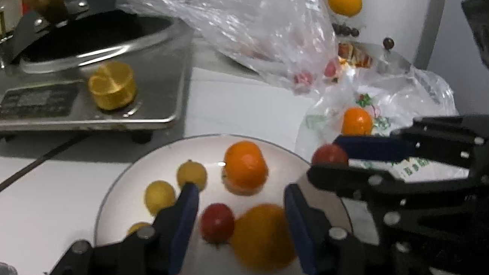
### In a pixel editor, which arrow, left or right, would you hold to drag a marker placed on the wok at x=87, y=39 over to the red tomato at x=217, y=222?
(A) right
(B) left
A

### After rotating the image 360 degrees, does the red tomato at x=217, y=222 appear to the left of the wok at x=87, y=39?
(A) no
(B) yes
A

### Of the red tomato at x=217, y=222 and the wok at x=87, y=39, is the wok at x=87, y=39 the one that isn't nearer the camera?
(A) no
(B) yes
B

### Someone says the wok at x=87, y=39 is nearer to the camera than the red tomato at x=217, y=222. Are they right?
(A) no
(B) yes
A

